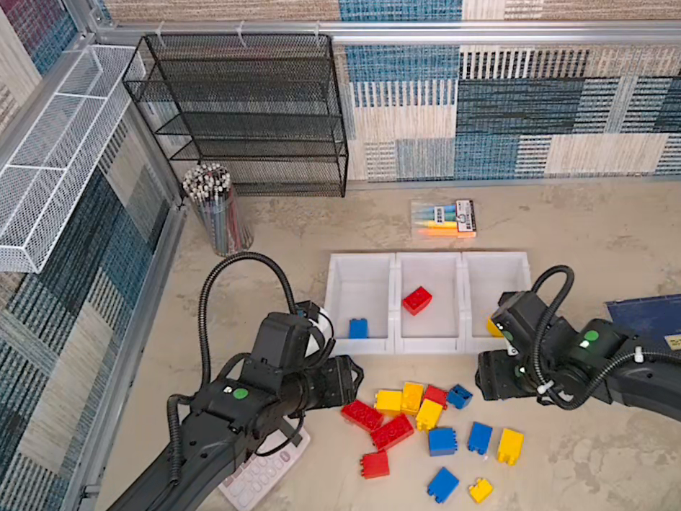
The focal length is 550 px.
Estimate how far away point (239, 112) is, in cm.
111.4
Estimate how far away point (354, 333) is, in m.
0.963
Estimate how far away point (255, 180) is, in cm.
124.4
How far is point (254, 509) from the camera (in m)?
0.808
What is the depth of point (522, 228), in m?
1.154
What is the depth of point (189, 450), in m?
0.522
